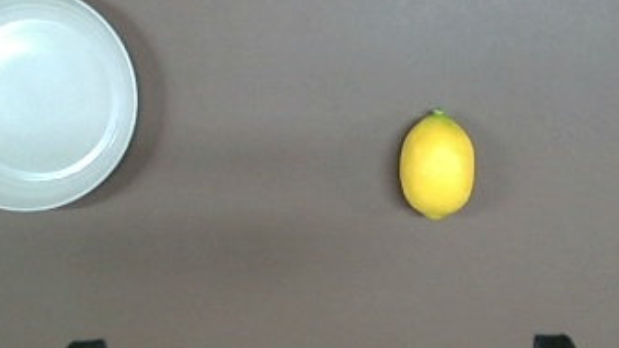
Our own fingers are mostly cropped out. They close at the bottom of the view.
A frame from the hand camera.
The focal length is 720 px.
Would the gripper have to move left or right to meet the lemon located at x=437, y=147? Reply in plain English. Looks like right.
